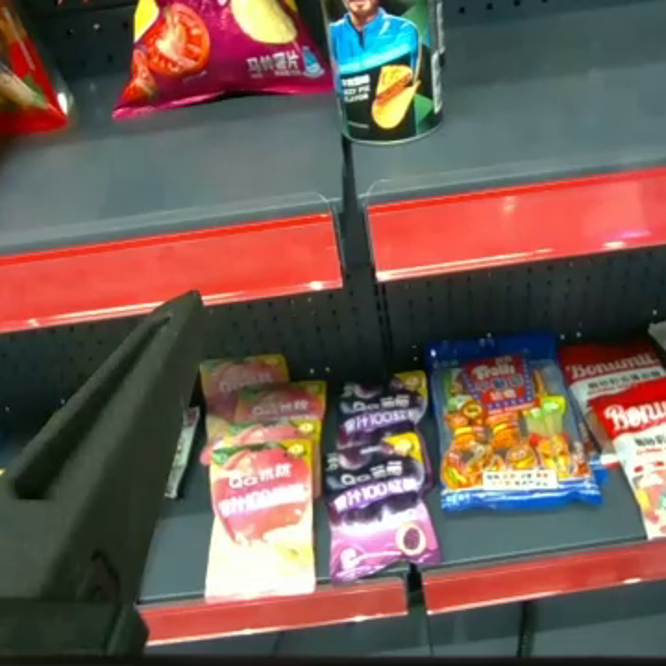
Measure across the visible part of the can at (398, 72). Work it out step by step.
Physical size: about 6.5 cm
Edge pixels: (333, 72), (441, 72)
Apparent size = 441 - 333 = 108 px
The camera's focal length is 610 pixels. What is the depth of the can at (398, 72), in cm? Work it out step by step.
Depth = focal length * physical size / apparent size = 610 * 6.5 / 108 = 36.7 cm
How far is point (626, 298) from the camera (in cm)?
77.7
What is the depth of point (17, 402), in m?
0.831
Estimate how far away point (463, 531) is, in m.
0.614
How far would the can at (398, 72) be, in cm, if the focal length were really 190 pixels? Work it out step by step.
Depth = focal length * physical size / apparent size = 190 * 6.5 / 108 = 11.4 cm
